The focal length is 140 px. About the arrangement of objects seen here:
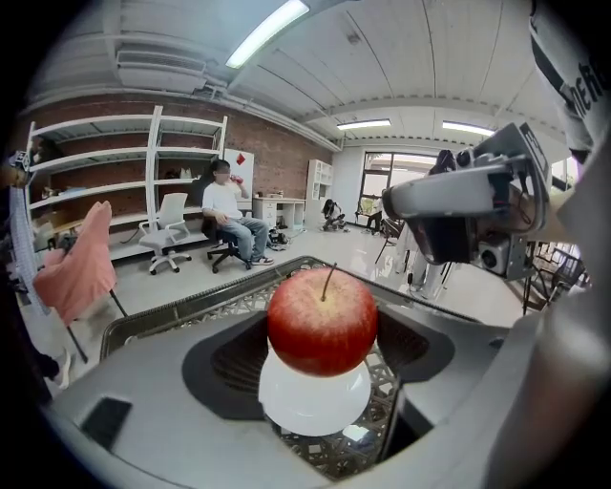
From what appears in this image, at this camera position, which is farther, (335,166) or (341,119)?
(335,166)

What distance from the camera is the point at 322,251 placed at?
216.3 cm

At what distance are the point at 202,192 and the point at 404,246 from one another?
7.812 feet

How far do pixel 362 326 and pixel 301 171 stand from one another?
3.850 meters

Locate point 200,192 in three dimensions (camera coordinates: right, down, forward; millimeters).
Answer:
(-1241, -533, 1265)

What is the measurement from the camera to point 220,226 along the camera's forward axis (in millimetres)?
1243

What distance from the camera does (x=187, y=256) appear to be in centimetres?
135.8

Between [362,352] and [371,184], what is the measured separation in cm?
463.5

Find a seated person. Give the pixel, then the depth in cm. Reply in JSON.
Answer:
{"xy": [233, 219], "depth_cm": 137.7}

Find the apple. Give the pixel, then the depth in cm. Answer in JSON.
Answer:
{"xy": [322, 323], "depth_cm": 8.2}

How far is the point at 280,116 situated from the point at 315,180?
1755mm

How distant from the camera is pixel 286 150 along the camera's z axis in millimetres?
2907

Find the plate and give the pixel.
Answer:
(316,401)

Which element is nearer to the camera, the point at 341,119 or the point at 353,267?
the point at 353,267

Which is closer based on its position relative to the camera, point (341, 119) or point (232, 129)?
point (232, 129)

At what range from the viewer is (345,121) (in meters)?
2.676

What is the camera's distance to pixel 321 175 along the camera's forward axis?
147.80 inches

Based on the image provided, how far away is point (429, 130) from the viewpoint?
82.07 inches

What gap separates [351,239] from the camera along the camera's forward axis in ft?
9.665

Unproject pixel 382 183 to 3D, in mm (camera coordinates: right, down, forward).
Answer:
(1978, -1697, 3823)
